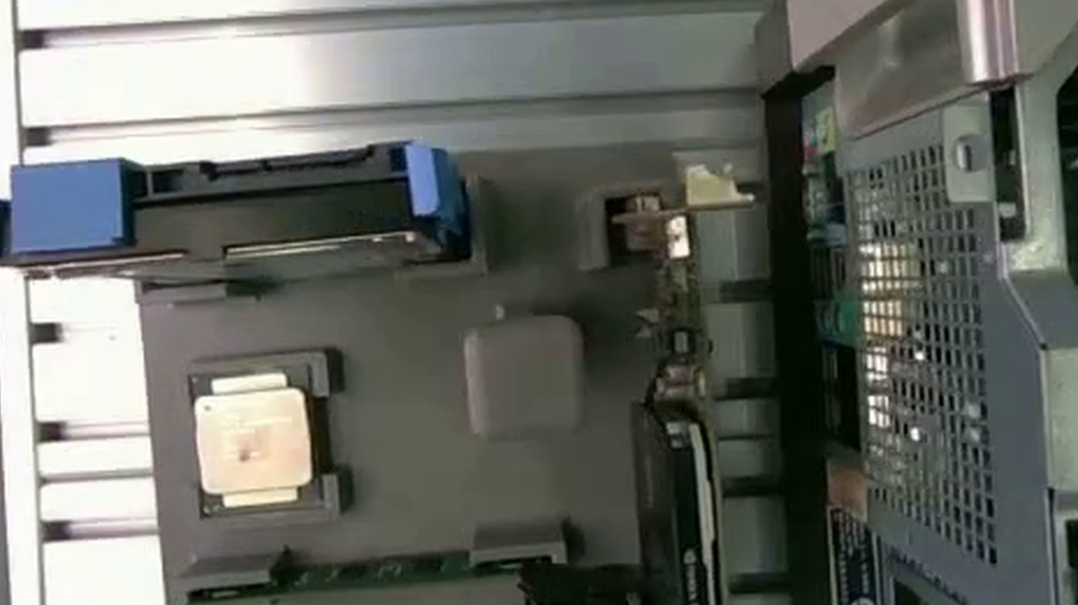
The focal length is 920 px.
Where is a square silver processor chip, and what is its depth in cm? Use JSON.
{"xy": [251, 434], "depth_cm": 34.7}
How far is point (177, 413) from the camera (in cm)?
36.1
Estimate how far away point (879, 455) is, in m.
0.30
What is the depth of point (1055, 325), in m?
0.21
